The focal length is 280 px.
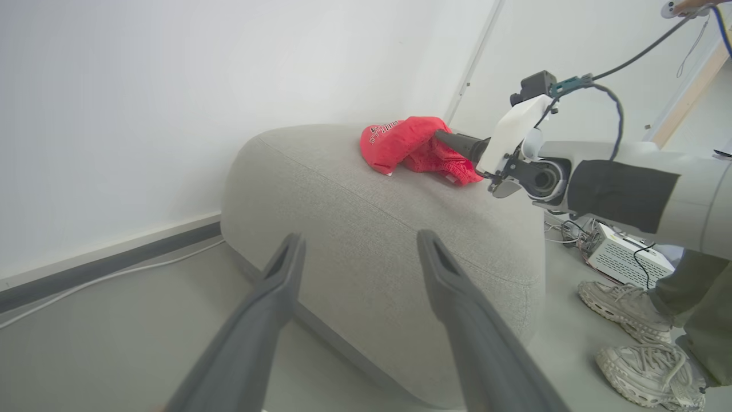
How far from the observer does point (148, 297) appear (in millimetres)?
527

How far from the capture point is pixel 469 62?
1562 millimetres

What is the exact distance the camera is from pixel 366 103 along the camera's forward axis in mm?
1018

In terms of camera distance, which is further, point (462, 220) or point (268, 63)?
point (268, 63)

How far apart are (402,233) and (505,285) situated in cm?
14.3

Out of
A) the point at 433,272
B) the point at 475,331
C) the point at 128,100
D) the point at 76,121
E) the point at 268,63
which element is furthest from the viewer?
the point at 268,63

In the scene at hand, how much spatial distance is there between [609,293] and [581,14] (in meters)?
1.194

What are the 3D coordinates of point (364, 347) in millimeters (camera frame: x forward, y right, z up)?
(436, -5, -201)

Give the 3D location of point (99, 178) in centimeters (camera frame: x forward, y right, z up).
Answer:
(45.8, -46.0, 6.8)

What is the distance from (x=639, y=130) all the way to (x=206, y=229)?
1.876 meters

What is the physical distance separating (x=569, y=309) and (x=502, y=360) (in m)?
1.163

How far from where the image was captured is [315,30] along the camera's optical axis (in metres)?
0.656

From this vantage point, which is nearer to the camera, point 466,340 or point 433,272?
point 466,340

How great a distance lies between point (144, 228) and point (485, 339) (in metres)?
0.715

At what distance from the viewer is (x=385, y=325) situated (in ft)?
1.321

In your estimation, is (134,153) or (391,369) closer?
(391,369)

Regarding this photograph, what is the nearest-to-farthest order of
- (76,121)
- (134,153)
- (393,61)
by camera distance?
(76,121), (134,153), (393,61)

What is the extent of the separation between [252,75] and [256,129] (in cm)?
12.8

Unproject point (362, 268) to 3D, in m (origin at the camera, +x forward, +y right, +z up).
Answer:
(0.401, -0.007, -0.072)

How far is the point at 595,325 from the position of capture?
36.41 inches

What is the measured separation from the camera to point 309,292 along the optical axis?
468 millimetres

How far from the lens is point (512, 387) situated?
0.054 meters

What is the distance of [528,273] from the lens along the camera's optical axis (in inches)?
14.48
